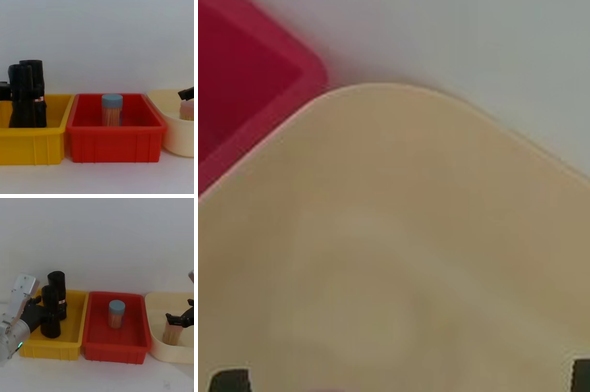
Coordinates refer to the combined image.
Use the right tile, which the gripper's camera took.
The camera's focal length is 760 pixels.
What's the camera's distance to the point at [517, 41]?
10.2 inches
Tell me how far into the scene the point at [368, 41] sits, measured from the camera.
11.3 inches
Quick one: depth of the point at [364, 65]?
11.5 inches
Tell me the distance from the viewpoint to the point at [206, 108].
12.3 inches
